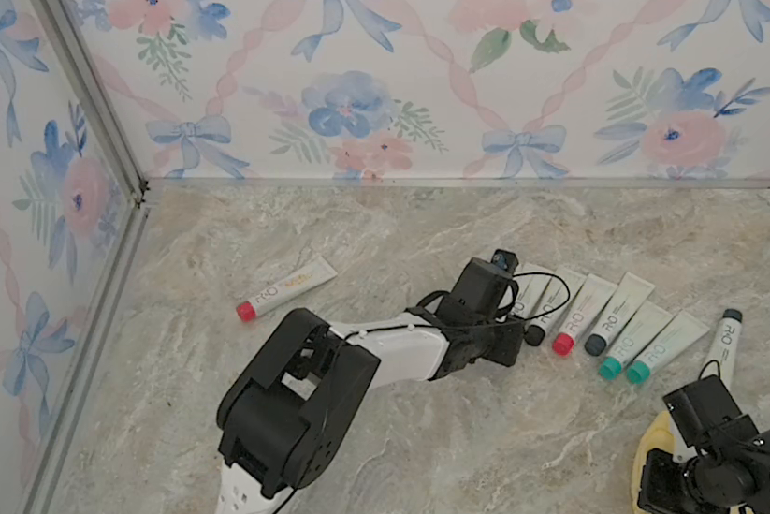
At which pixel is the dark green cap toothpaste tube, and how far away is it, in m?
(633, 289), 1.090 m
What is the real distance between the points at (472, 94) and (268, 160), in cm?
37.9
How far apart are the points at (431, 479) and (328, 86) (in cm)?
61.8
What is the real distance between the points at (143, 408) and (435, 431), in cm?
40.3
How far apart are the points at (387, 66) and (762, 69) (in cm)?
58.4
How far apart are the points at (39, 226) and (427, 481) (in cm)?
64.5
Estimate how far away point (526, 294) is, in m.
1.068
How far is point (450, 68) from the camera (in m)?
1.090
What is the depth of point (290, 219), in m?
1.185
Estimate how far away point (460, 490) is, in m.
0.895
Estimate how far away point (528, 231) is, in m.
1.168
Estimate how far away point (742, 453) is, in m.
0.637
